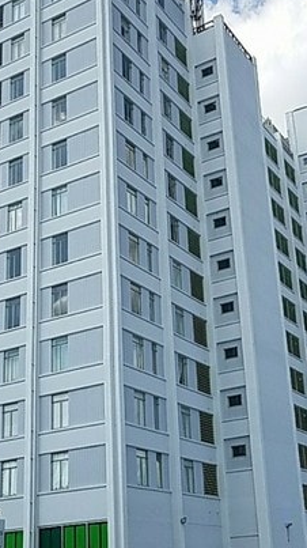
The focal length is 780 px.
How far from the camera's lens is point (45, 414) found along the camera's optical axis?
126 ft

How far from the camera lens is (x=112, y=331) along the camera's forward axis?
124ft

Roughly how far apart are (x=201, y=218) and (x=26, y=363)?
1686 centimetres

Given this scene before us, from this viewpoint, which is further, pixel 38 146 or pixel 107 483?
pixel 38 146

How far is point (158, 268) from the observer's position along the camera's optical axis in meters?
44.1

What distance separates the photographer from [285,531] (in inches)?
1708

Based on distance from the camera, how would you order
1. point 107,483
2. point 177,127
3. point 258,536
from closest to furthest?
point 107,483 < point 258,536 < point 177,127

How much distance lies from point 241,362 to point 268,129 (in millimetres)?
27699

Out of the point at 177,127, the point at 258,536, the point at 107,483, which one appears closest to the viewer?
the point at 107,483

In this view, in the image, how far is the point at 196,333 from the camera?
153ft

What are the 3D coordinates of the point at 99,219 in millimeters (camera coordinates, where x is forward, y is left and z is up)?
(40554, 2771, 2796)

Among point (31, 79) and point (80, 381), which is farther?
point (31, 79)

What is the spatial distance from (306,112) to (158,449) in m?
44.8

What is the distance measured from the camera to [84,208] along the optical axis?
41.4 meters

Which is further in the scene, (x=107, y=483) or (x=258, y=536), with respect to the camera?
(x=258, y=536)

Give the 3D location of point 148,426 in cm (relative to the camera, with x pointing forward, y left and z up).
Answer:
(3860, 24, -762)

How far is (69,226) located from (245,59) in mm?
24915

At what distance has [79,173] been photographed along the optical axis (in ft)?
139

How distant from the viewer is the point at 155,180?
46.4 m

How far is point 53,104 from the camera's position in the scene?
150ft

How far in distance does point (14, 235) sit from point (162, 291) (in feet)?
29.0

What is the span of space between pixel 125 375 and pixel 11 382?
6702mm

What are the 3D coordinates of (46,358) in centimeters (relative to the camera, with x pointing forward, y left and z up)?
(3969, 545, -431)
